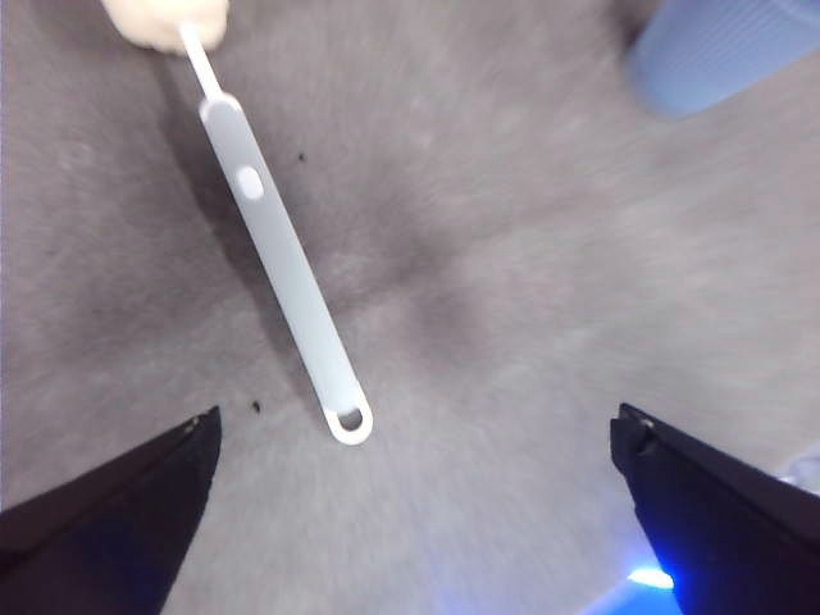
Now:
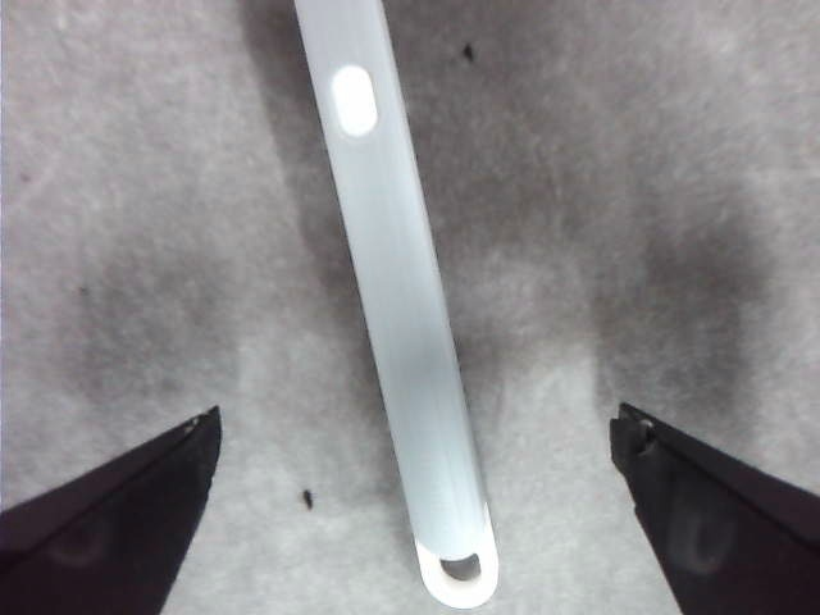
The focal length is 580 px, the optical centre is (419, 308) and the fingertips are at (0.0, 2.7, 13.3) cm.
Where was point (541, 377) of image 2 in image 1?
[374, 312]
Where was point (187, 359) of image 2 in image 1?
[169, 338]
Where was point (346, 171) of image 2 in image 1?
[252, 217]
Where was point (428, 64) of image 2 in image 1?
[282, 165]
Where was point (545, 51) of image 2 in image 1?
[340, 153]
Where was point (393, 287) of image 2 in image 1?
[289, 272]
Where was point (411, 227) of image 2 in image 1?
[290, 240]
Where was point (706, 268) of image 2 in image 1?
[441, 245]
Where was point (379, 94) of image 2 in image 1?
[263, 178]
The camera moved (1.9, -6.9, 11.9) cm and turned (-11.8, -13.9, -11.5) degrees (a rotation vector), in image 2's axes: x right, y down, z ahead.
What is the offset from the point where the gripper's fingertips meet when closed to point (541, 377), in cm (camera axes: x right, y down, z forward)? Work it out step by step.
Match in image 1: (374, 312)
Lens distortion: small
With the camera's turn undone = (374, 312) rotated by (11.8, 13.9, 11.5) degrees = (528, 196)
Shift in y = 196 - 377 = -181 px
Pixels from centre = 196 - 308 = -112 px
Depth = (focal length * move down - pixels from centre * move ahead) / shift = (580 * (-6.9) - (-112) * 11.9) / (-181) = (-4002 - (-1332.8)) / (-181) = -2669.2 / (-181) = 14.7 cm
Right of the camera = (x - centre x) * depth / focal length = (541 - 419) * 14.7 / 580 = 3.1 cm
Down from the camera = (y - centre y) * depth / focal length = (377 - 308) * 14.7 / 580 = 1.7 cm
From the fingertips = (right, down, depth) - fingertips = (3.1, 1.7, 14.7) - (0.0, 2.7, 13.3) = (3.1, -1.0, 1.4) cm
Would closing now pinch that exact spot? no
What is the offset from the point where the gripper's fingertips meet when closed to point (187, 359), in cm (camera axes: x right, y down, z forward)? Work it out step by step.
Match in image 1: (169, 338)
Lens distortion: small
With the camera's turn undone = (169, 338) rotated by (11.8, 13.9, 11.5) degrees = (330, 186)
Shift in y = 186 - 359 = -173 px
Pixels from centre = 186 - 308 = -122 px
Depth = (focal length * move down - pixels from centre * move ahead) / shift = (580 * (-6.9) - (-122) * 11.9) / (-173) = (-4002 - (-1451.8)) / (-173) = -2550.2 / (-173) = 14.7 cm
Right of the camera = (x - centre x) * depth / focal length = (187 - 419) * 14.7 / 580 = -5.9 cm
Down from the camera = (y - centre y) * depth / focal length = (359 - 308) * 14.7 / 580 = 1.3 cm
From the fingertips = (right, down, depth) - fingertips = (-5.9, 1.3, 14.7) - (0.0, 2.7, 13.3) = (-5.9, -1.4, 1.4) cm
Would closing now pinch that exact spot? no
